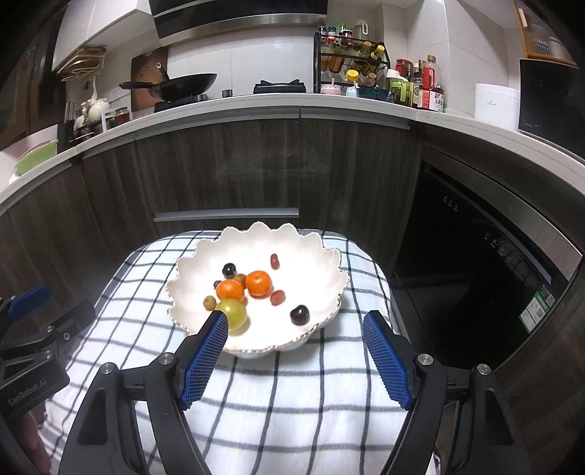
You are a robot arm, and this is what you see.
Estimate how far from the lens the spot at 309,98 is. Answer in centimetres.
53.6 centimetres

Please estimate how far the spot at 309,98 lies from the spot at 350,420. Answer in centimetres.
71.5 centimetres

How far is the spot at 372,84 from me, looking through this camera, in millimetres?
763 millimetres

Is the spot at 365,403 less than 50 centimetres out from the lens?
Yes

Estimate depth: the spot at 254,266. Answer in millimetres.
438 millimetres

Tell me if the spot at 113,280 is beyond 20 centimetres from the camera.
Yes

